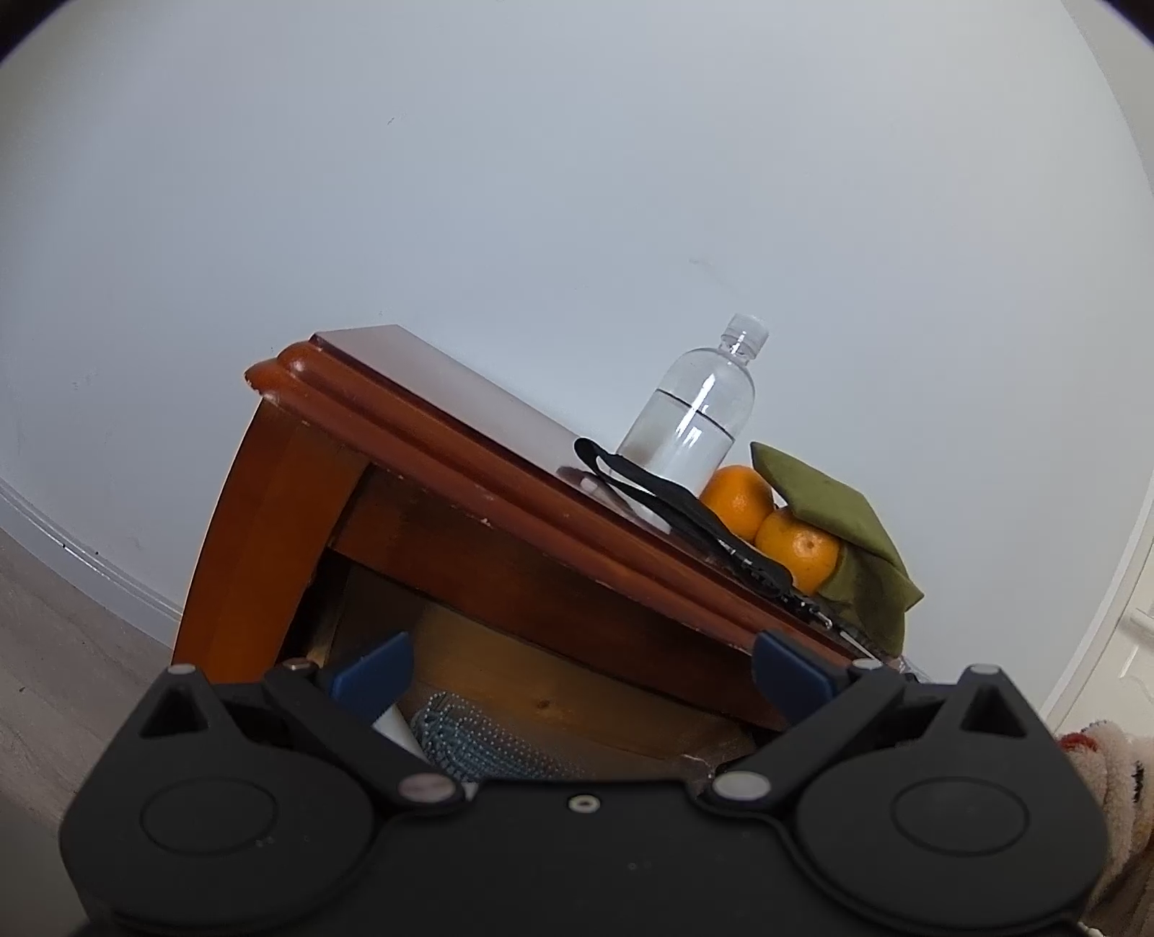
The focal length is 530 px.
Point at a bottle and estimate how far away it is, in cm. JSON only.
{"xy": [683, 434], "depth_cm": 32.0}
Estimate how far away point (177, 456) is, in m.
0.52
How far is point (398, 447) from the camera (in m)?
0.16
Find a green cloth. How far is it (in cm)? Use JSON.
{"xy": [871, 590], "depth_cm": 33.0}
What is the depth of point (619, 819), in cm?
5.4
